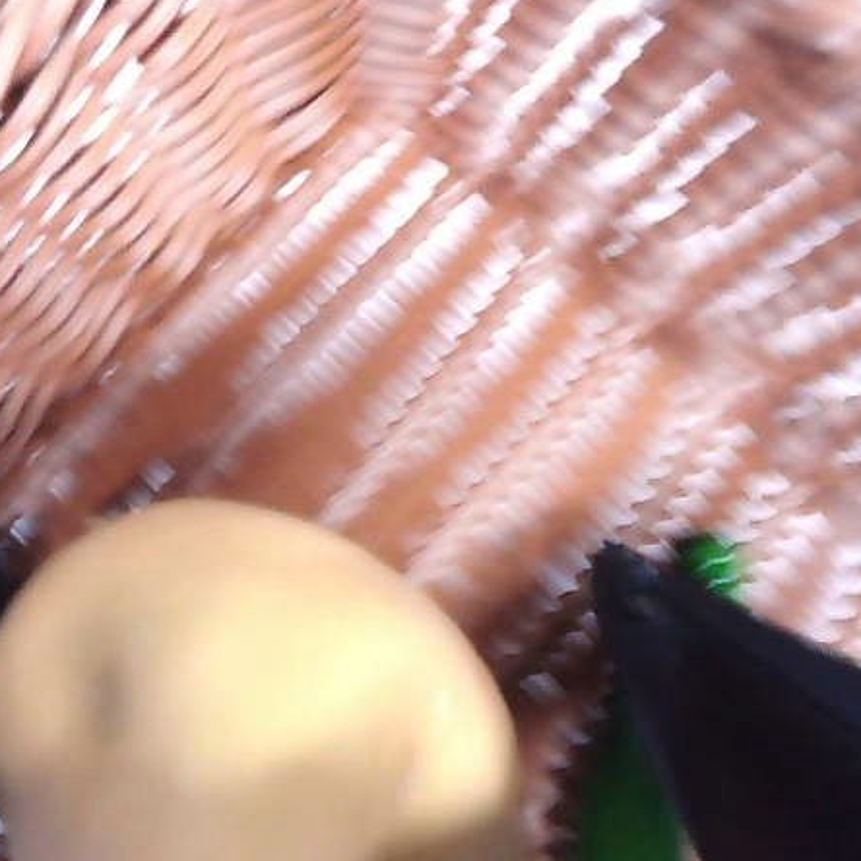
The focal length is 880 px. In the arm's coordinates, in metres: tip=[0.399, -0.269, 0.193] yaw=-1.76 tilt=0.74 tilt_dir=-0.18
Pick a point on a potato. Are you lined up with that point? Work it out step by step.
Potato: pixel (251, 697)
Where the gripper would land, going straight down: (301, 574)
Gap right in the image: about -0.005 m
Gap up in the image: about -0.019 m
Image right, in the arm's axes = (cos(yaw), sin(yaw)) = (cos(-1.76), sin(-1.76)) = (-0.188, -0.982)
Image up, in the arm's axes = (-sin(yaw), cos(yaw)) = (0.982, -0.188)
Move = gap right * image right + gap up * image up = -0.005 * (-0.188, -0.982) + (-0.019) * (0.982, -0.188) = (-0.018, 0.008) m
New position = tip + move = (0.399, -0.269) + (-0.018, 0.008) = (0.381, -0.261) m
Distance to move = sqrt((-0.018)^2 + 0.008^2) = 0.01970 m
Lined up (within 0.02 m)? 0.01970 < 0.02, so yes
